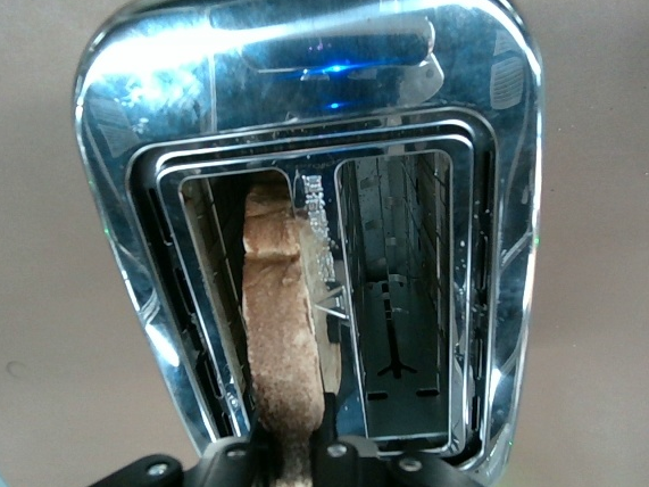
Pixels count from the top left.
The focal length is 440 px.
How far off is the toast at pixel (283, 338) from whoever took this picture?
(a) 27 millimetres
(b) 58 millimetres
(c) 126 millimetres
c
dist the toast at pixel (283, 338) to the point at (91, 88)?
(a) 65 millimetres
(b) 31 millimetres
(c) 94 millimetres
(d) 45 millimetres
c
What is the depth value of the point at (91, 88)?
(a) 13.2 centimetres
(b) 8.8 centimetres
a
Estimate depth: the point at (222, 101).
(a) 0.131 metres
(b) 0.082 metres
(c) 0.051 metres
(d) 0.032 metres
a
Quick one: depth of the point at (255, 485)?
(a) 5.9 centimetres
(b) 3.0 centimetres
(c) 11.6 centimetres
c
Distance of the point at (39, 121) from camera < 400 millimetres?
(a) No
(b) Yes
b
